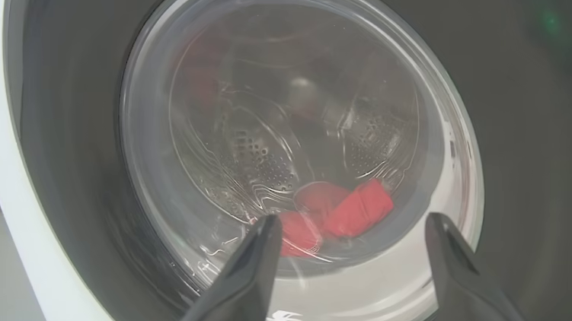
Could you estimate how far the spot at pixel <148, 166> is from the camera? I'd estimate 40.8 cm.
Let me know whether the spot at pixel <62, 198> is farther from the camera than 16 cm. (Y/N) Y
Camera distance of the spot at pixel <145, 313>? About 41.3 cm.
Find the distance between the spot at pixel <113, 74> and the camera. Estimated at 36.9 cm.
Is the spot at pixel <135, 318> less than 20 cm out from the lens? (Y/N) N
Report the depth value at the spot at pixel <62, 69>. I'd estimate 34.7 cm.
